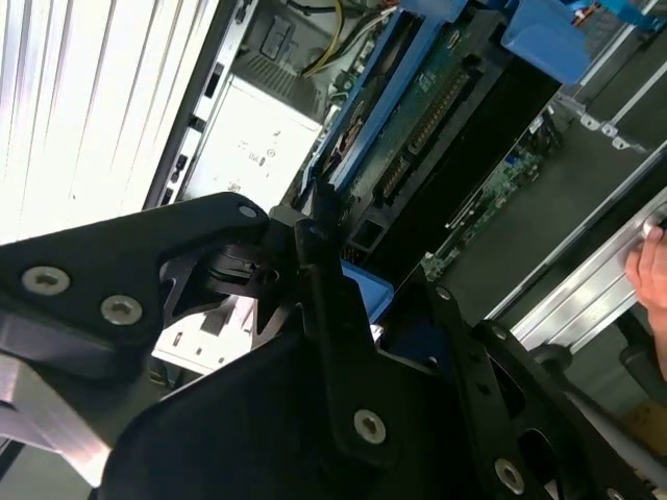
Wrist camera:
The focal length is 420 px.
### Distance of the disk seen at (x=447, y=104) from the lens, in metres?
0.103m

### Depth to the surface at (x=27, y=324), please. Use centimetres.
6.0cm

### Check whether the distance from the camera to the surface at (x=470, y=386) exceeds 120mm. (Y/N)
N

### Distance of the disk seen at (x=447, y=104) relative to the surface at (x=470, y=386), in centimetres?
6.7cm

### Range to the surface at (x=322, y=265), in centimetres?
9.9cm

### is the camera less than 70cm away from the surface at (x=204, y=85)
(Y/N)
Y

